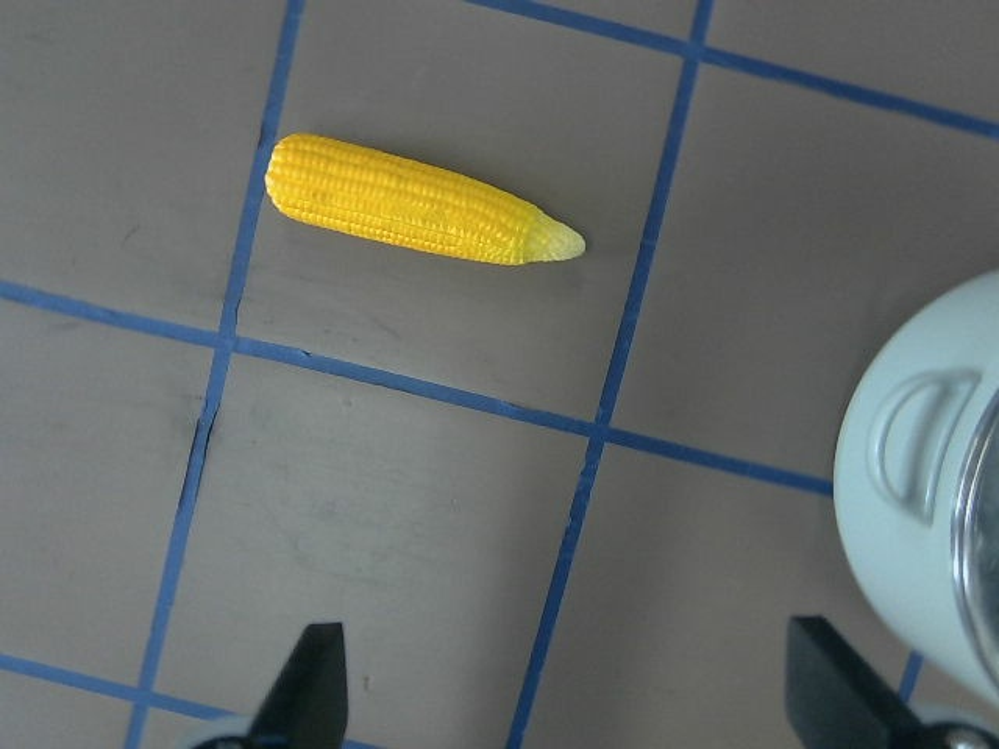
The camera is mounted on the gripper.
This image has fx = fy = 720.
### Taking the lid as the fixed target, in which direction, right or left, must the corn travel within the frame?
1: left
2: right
2

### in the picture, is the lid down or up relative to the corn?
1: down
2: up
1

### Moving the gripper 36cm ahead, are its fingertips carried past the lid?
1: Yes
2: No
1

